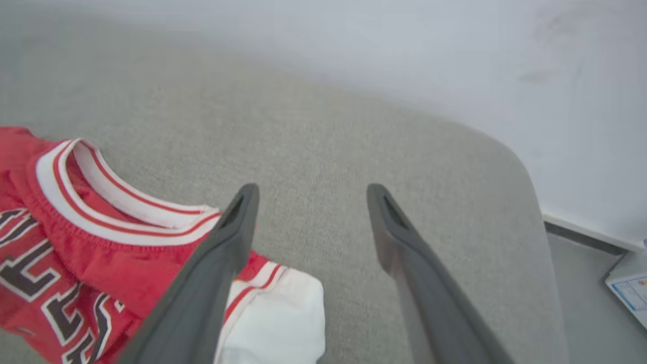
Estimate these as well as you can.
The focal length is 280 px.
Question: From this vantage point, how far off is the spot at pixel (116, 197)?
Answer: 22.8 cm.

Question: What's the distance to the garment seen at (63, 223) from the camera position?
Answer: 17.0 cm.

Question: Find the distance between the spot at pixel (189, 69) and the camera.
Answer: 34.4 cm.

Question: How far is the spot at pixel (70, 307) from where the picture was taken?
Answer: 15.5 cm.

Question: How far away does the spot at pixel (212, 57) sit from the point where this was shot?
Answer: 37.1 cm.

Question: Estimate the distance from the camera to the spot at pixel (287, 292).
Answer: 19.4 cm.

